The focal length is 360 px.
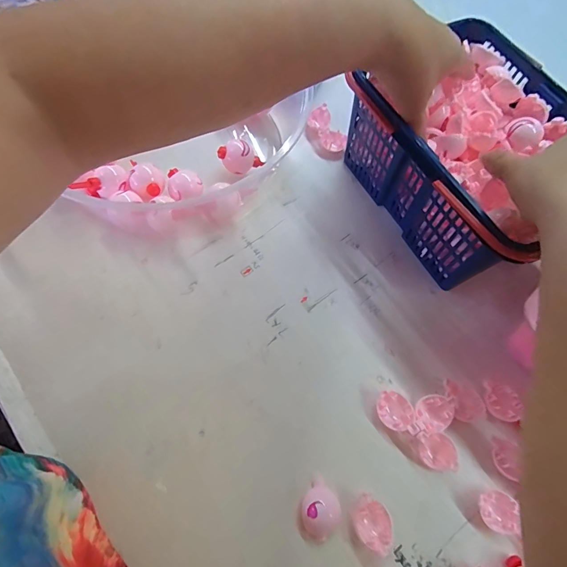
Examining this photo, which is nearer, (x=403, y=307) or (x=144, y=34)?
(x=144, y=34)

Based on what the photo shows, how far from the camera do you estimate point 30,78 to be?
0.167m

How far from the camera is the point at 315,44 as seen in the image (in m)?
0.208

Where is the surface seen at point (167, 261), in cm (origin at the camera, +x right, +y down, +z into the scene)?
(-11.8, -2.2, 35.9)

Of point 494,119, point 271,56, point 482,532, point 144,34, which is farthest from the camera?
point 494,119

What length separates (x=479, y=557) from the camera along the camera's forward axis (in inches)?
10.45

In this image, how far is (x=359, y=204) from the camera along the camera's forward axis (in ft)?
1.326

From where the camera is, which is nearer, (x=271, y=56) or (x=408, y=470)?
(x=271, y=56)

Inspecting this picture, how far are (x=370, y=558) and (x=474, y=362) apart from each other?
18.6cm

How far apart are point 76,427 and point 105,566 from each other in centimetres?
11.3

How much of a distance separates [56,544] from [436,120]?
0.439 metres

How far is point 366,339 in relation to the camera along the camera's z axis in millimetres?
338

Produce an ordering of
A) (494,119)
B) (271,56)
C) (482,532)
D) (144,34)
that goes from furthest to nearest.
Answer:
(494,119) > (482,532) > (271,56) > (144,34)

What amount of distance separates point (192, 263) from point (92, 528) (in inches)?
8.97

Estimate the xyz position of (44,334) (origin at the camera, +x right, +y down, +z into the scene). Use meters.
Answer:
(-0.216, 0.047, 0.316)

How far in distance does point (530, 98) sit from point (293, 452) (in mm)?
377

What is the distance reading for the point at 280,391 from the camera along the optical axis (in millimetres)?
314

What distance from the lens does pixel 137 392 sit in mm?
306

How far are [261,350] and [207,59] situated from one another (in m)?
0.227

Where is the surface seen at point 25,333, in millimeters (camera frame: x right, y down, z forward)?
(-233, 45, 316)

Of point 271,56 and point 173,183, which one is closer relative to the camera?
point 271,56

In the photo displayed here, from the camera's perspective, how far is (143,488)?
0.273 meters

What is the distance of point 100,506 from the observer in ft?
0.866
